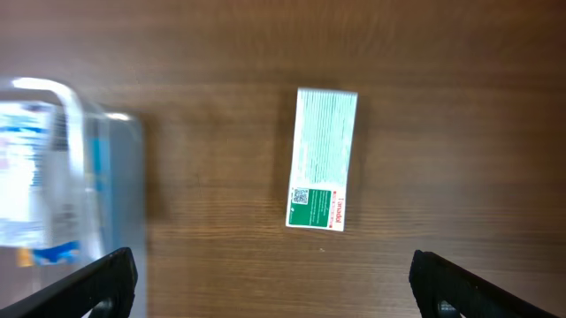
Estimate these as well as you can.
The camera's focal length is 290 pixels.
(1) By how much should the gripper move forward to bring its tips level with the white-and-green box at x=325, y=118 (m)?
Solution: Approx. 0.165m.
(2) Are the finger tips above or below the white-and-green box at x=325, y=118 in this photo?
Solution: Below.
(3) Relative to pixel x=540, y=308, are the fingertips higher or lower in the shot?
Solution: Higher.
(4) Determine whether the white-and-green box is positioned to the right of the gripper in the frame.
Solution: Yes.
